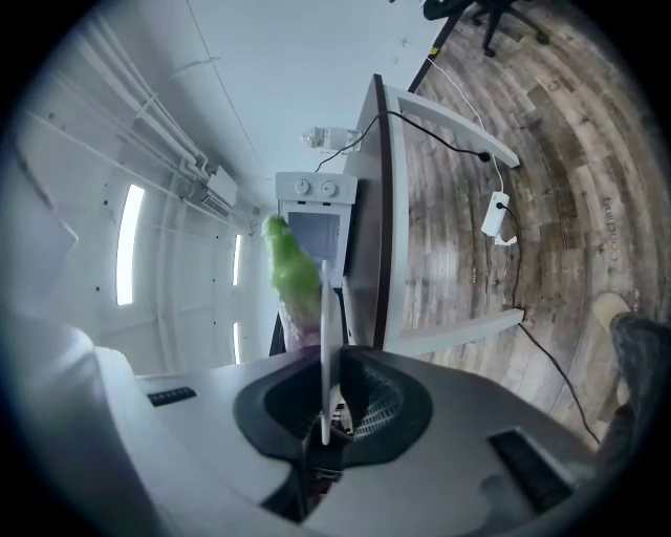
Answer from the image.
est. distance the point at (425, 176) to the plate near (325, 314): 1.55m
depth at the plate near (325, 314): 0.10m
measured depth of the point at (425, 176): 1.18m
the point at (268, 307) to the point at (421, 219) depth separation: 3.08m
